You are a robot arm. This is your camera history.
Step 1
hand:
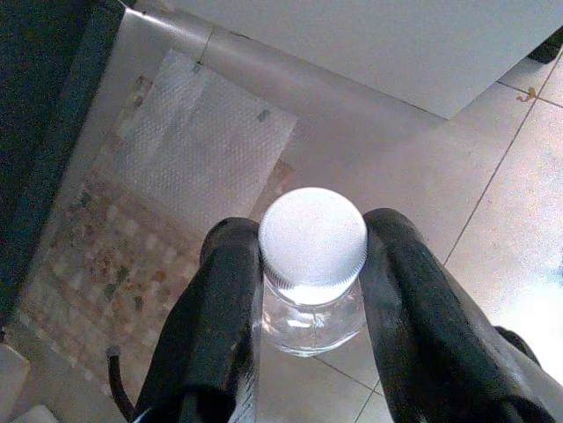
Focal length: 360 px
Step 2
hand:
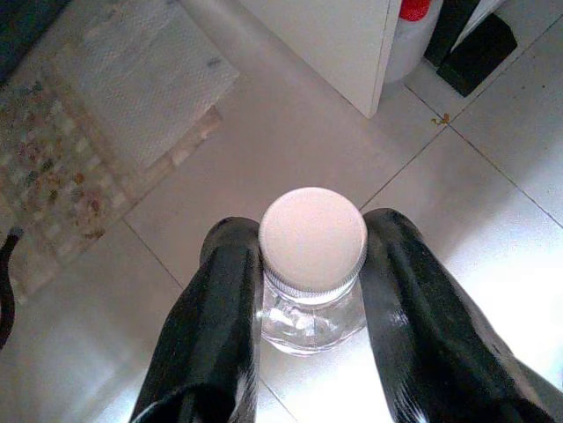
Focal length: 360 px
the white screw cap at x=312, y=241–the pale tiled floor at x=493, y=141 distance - 669 millimeters
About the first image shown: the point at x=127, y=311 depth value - 766 millimeters
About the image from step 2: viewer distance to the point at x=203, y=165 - 739 millimeters
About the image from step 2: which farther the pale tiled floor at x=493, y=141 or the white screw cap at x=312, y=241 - the pale tiled floor
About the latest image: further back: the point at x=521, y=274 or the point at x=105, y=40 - the point at x=105, y=40
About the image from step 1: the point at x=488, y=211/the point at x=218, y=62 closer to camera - the point at x=488, y=211
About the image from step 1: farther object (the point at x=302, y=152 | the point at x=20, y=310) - the point at x=20, y=310
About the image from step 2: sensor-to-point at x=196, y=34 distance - 746 millimeters
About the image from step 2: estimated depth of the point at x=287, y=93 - 703 millimeters
